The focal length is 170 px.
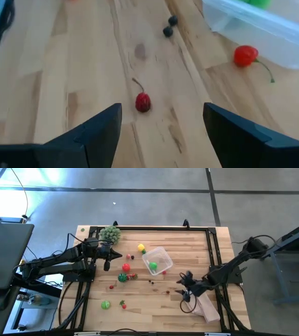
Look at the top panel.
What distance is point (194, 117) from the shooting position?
188mm

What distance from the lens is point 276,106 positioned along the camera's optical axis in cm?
18.0

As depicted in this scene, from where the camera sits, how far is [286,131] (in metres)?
0.168

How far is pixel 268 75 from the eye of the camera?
0.199 m

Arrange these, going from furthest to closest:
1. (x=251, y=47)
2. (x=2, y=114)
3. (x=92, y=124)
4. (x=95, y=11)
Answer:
(x=95, y=11), (x=2, y=114), (x=251, y=47), (x=92, y=124)

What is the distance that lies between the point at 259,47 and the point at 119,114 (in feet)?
0.702

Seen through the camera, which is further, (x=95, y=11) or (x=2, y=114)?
(x=95, y=11)

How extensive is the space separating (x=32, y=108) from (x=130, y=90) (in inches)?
5.58

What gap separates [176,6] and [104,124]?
0.875ft

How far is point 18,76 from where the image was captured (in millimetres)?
261

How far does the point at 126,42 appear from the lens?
0.850 ft

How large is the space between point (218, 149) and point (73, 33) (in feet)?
0.961

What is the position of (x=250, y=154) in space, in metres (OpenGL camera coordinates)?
(0.040, -0.028, -0.065)

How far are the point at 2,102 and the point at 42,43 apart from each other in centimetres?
11.6

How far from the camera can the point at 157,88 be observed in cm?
21.2

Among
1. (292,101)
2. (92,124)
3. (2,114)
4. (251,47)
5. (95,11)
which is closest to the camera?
(92,124)

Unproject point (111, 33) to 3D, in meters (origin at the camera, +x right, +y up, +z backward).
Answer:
(-0.065, 0.084, -0.274)

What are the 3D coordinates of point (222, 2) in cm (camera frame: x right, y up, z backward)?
(9.1, 10.3, -20.6)

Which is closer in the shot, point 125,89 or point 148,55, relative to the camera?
point 125,89

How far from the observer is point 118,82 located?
0.226m

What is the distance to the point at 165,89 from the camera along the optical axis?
210 mm

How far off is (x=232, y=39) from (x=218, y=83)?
0.076m
